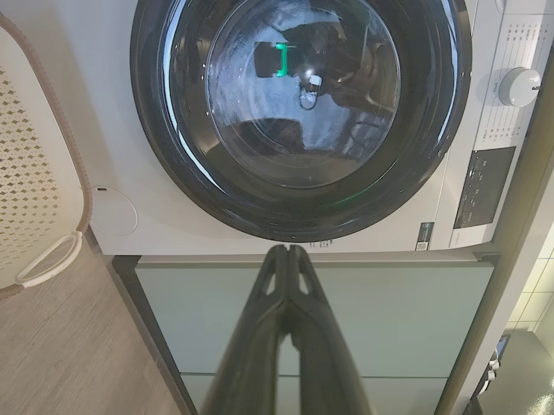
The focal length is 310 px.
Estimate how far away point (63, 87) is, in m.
0.495
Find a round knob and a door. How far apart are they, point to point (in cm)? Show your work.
Round knob: pixel (518, 86), depth ≈ 44.3 cm
Door: pixel (159, 126), depth ≈ 47.2 cm
Difference in the image plane ≈ 54.1 cm
Depth difference = 47.2 − 44.3 = 2.9 cm
Total distance = √(difference in the image plane² + depth difference²) = √(54.1² + 2.9²) = 54.2 cm
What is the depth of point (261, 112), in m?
0.503
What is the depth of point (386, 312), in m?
0.713
